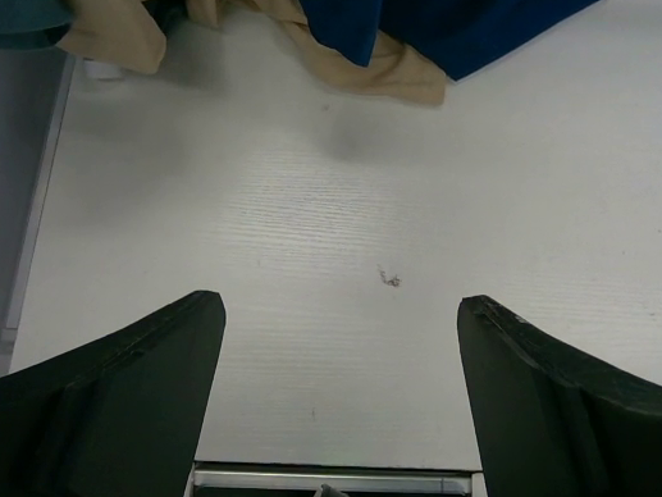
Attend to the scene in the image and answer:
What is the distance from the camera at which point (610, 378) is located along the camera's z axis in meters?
0.082

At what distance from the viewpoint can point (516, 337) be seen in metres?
0.104

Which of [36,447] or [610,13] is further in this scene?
[610,13]

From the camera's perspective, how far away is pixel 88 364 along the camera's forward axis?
0.088 meters

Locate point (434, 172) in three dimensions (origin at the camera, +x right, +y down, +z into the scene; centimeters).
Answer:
(8.8, -6.5, 42.1)

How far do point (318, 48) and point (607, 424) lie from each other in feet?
1.360

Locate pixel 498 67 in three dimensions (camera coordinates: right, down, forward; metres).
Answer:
(0.152, -0.165, 0.444)

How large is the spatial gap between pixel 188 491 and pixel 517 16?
18.47 inches

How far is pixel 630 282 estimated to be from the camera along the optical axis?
0.396 m

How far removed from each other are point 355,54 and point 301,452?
0.928 feet

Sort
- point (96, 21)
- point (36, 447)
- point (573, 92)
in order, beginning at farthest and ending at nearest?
point (573, 92)
point (96, 21)
point (36, 447)

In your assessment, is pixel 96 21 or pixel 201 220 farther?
pixel 201 220

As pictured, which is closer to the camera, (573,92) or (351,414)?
(351,414)

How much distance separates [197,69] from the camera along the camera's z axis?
44.4cm

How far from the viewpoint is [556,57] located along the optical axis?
447 millimetres

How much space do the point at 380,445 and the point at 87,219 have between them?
0.291 metres

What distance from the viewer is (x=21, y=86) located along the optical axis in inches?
16.81

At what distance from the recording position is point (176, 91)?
43.9 cm

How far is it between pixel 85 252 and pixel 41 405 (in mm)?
376

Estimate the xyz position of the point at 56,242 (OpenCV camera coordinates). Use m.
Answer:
(-0.218, -0.005, 0.408)

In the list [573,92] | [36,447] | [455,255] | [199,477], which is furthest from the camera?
[573,92]

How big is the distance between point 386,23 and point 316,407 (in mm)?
329

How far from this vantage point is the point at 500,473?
0.357ft
